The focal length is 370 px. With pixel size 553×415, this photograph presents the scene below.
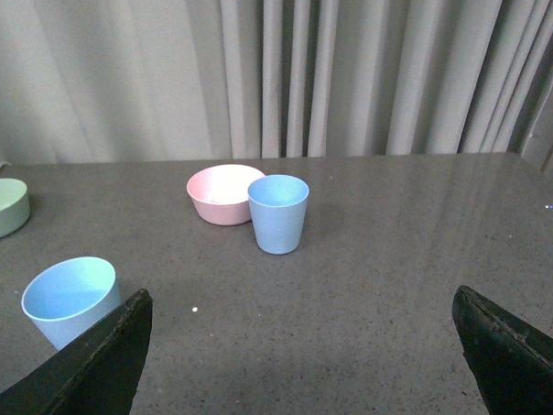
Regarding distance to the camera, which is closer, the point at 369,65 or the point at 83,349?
the point at 83,349

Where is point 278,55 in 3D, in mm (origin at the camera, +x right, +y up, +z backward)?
(4, 253, -610)

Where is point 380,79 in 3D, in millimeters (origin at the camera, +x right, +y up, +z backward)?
(186, 229, -657)

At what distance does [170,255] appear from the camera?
18.59 inches

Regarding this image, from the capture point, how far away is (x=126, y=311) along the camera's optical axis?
85 millimetres

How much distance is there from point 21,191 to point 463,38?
750 mm

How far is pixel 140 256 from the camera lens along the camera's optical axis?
471 mm

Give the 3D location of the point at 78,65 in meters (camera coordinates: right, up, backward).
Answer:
(-0.341, 0.244, -0.622)

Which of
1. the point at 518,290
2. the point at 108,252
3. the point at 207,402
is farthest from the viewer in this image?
the point at 108,252

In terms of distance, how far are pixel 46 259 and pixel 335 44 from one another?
54.6 centimetres

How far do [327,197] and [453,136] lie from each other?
0.304 m

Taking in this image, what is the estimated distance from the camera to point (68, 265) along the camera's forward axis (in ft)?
1.130

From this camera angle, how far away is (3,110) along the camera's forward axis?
671 mm

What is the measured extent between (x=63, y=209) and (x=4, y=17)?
0.319 m

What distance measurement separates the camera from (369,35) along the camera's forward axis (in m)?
0.611

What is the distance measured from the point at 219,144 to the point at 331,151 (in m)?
0.225

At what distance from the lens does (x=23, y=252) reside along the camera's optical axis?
0.482 meters

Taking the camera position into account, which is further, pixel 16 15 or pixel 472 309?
pixel 16 15

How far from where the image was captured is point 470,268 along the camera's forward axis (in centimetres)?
44.4

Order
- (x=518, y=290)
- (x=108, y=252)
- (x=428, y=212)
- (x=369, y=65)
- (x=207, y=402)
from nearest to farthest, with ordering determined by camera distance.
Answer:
(x=207, y=402) < (x=518, y=290) < (x=108, y=252) < (x=428, y=212) < (x=369, y=65)

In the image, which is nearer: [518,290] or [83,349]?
[83,349]

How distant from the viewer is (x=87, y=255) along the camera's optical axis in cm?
47.4

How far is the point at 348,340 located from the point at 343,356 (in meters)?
0.020
